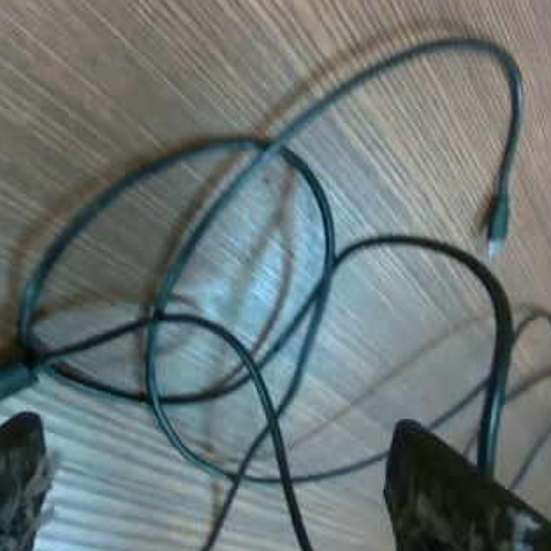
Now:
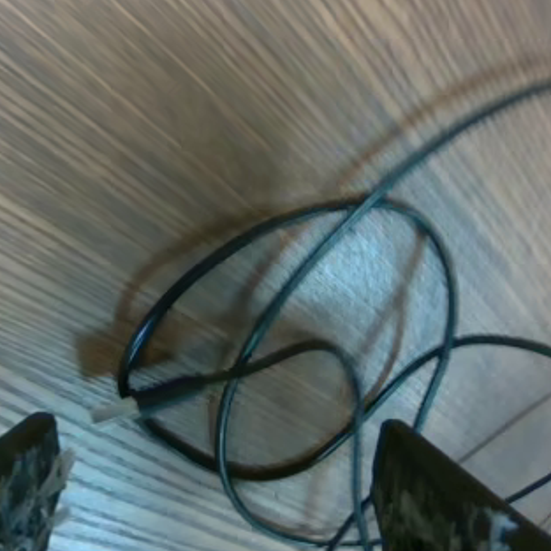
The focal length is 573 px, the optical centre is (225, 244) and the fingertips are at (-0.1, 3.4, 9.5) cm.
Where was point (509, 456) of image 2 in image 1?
[416, 391]
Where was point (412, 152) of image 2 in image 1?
[315, 103]
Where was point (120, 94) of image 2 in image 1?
[45, 44]
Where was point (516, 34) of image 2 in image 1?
out of view
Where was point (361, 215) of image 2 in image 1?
[268, 160]
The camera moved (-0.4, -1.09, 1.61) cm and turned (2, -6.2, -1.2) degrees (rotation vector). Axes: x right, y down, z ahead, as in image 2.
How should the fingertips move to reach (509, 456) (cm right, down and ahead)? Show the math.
In image 1: (416, 391)
Lens distortion: small
Corrected for the turn = (416, 391) rotated by (-2, 6.2, 1.2) degrees = (487, 424)
Shift in y = 424 - 456 = -32 px
Pixels from centre = 424 - 244 = 180 px
Depth = (focal length * move down - pixels from centre * move ahead) / shift = (573 * (-1.09) - 180 * 1.61) / (-32) = (-624.57 - 289.8) / (-32) = -914.37 / (-32) = 28.6 cm
Right of the camera ≈ 14.4 cm
Down from the camera ≈ 10.7 cm
From the fingertips = (right, down, depth) - fingertips = (14.4, 10.7, 28.6) - (-0.1, 3.4, 9.5) = (14.5, 7.3, 19.1) cm
Between the fingers? no
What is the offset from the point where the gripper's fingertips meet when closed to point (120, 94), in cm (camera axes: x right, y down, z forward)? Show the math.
In image 1: (45, 44)
Lens distortion: small
Corrected for the turn = (45, 44) rotated by (-2, 6.2, 1.2) degrees = (117, 68)
Shift in y = 68 - 94 = -26 px
Pixels from centre = 68 - 244 = -176 px
Depth = (focal length * move down - pixels from centre * move ahead) / shift = (573 * (-1.09) - (-176) * 1.61) / (-26) = (-624.57 - (-283.36)) / (-26) = -341.21 / (-26) = 13.1 cm
Right of the camera = (x - centre x) * depth / focal length = (120 - 225) * 13.1 / 573 = -2.4 cm
Down from the camera = (y - centre y) * depth / focal length = (94 - 244) * 13.1 / 573 = -3.4 cm
From the fingertips = (right, down, depth) - fingertips = (-2.4, -3.4, 13.1) - (-0.1, 3.4, 9.5) = (-2.3, -6.8, 3.6) cm
Between the fingers? no
